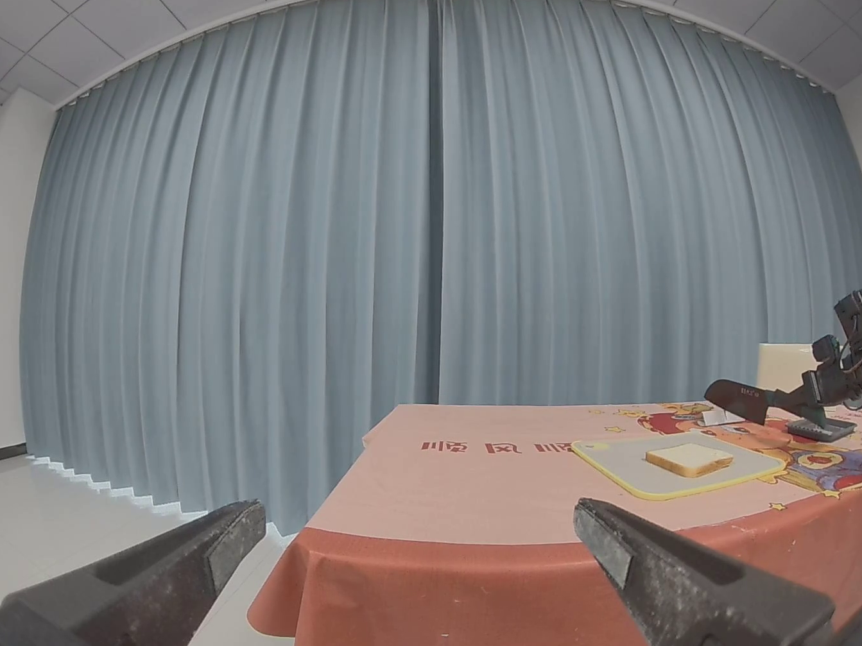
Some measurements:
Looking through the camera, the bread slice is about 31.7 cm away.
